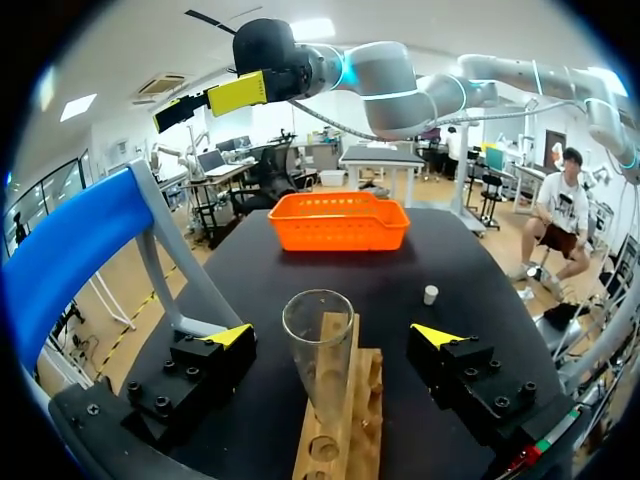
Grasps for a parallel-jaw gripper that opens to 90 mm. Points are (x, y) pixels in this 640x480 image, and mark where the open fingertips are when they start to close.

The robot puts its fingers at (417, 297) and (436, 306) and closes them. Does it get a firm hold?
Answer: Yes

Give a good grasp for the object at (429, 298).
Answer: [[417, 295], [440, 303]]

